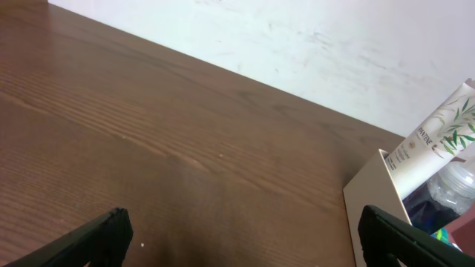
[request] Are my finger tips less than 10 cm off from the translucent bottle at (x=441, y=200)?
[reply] no
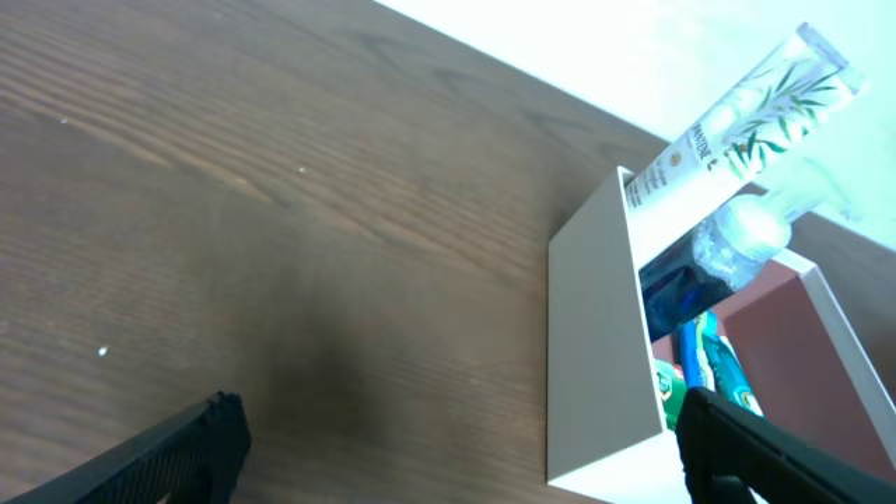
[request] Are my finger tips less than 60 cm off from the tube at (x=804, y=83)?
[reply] yes
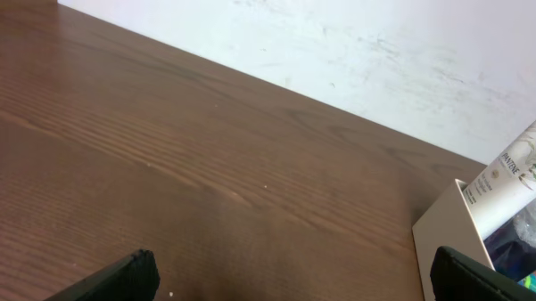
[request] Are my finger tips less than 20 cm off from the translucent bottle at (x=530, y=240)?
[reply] no
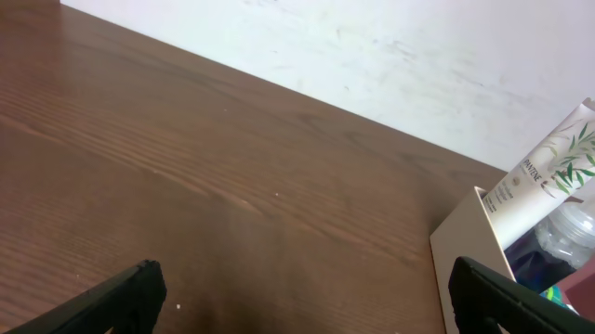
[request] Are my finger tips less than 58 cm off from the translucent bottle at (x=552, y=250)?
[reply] yes
